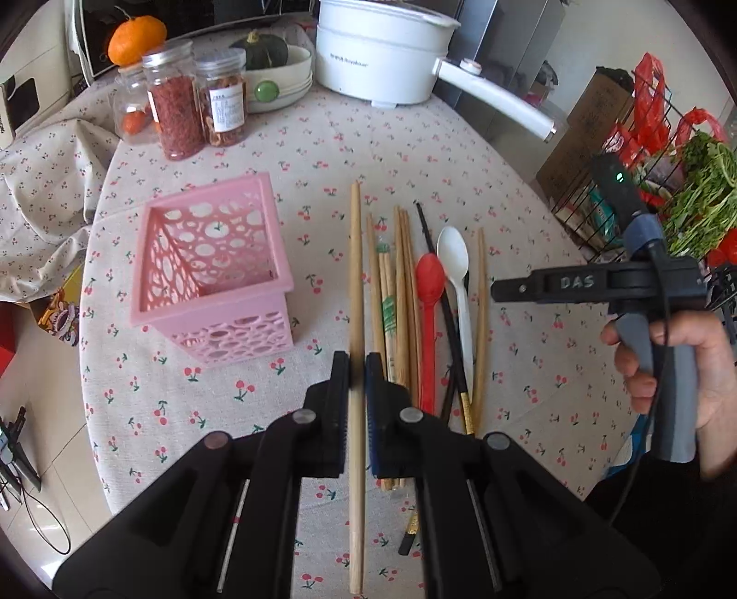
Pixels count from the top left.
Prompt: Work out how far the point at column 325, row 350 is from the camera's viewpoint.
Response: 20.4 cm

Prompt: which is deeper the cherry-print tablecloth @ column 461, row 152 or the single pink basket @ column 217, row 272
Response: the cherry-print tablecloth

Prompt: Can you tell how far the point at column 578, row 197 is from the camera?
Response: 40.7 cm

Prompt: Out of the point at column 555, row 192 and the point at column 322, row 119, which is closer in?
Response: the point at column 322, row 119

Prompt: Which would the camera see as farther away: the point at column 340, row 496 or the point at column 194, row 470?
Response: the point at column 340, row 496

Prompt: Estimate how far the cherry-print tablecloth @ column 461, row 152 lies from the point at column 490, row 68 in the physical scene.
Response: 39.2 cm

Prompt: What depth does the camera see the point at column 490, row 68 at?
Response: 47.4 cm

